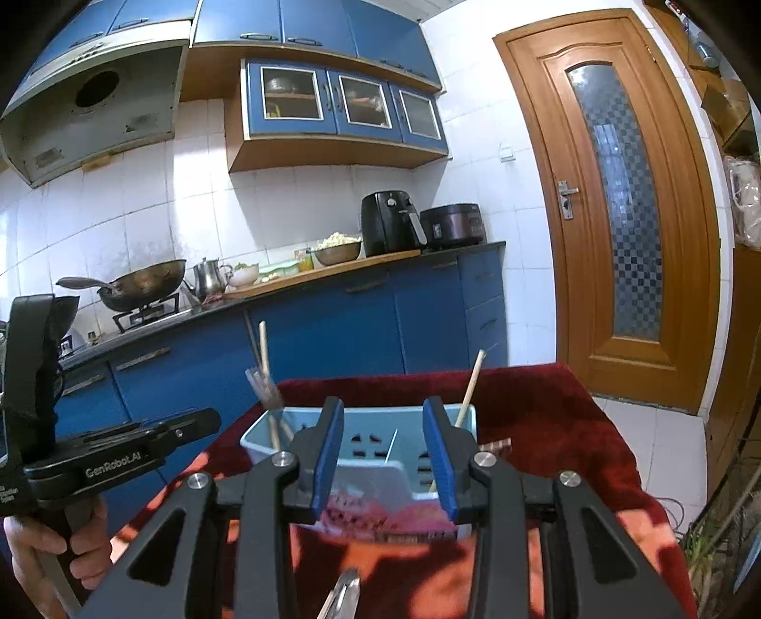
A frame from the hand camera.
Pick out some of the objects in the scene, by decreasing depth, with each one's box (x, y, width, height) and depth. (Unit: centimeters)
dark rice cooker: [420, 203, 67, 46], 127.2 cm
black air fryer: [361, 190, 66, 67], 115.2 cm
metal bowl: [313, 241, 48, 25], 104.6 cm
silver metal kettle: [185, 258, 48, 44], 92.4 cm
white bowl: [228, 264, 31, 24], 86.3 cm
gas stove: [113, 292, 66, 41], 73.9 cm
black wok: [56, 260, 130, 52], 58.5 cm
light blue plastic basket: [240, 404, 236, 108], 25.2 cm

